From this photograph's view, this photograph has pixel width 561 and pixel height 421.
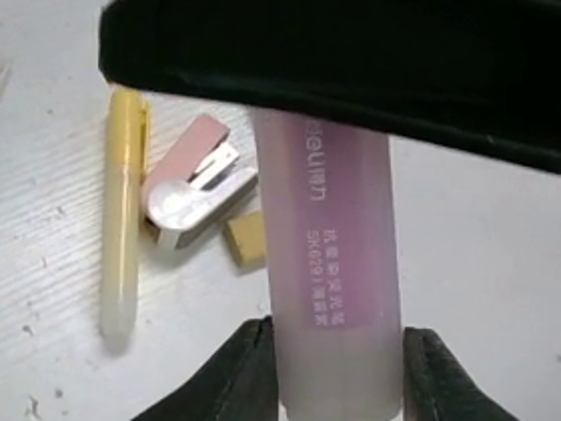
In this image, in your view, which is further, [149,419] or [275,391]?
[275,391]

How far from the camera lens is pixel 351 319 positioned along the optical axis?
13.2cm

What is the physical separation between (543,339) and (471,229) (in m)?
0.073

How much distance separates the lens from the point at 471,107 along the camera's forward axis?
121 mm

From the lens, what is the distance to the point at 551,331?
418 millimetres

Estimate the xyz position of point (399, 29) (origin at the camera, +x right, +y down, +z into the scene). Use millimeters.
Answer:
(18, -27, 118)

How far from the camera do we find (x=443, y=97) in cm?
12.1

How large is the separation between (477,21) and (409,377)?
0.183 feet

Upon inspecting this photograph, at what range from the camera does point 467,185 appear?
1.443 feet

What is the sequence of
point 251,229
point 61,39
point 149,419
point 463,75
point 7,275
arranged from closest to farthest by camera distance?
point 149,419 < point 463,75 < point 7,275 < point 251,229 < point 61,39

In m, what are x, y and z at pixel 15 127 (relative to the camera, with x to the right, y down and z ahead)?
(-0.123, -0.038, 0.386)

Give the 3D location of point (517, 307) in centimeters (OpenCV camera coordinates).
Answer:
(13.0, 5.3, 41.8)

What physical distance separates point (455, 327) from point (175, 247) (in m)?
0.150

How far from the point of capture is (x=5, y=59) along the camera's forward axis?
1.301 ft

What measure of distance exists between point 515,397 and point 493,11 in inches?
12.68

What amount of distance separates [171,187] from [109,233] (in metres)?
0.034

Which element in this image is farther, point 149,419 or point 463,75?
point 463,75

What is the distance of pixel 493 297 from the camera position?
1.367 ft

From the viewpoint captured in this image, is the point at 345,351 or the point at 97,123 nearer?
the point at 345,351

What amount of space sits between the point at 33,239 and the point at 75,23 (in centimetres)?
11.8

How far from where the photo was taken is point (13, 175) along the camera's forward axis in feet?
1.236

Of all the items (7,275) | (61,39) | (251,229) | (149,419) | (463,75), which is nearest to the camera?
(149,419)

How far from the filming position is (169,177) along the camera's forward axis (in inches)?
14.59
